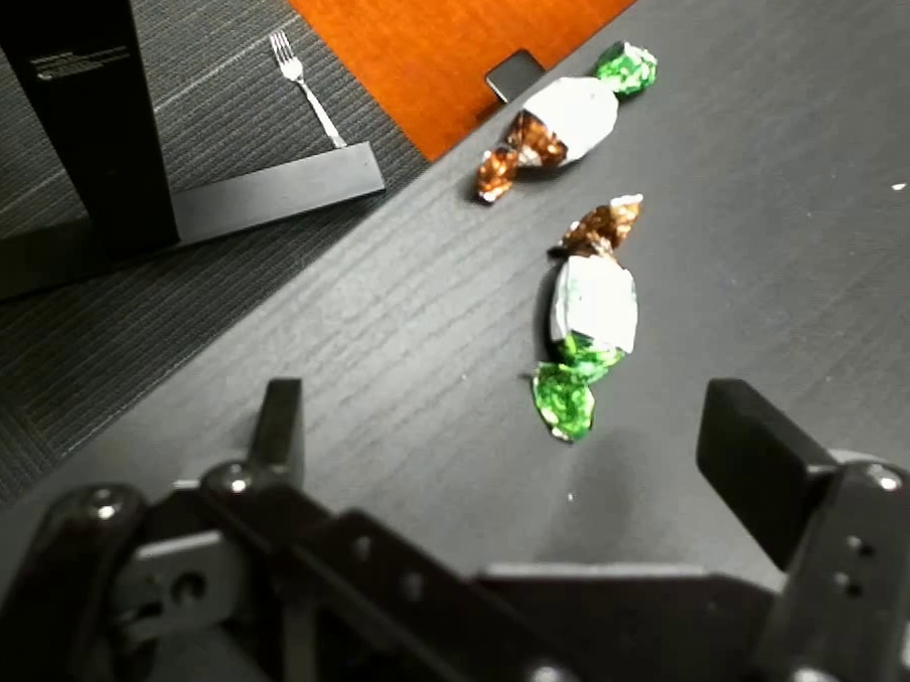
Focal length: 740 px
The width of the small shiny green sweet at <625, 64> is 0.6 inches.
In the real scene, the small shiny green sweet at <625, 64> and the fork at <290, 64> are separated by 35.0 inches, point to point.
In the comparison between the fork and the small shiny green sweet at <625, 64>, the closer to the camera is the small shiny green sweet.
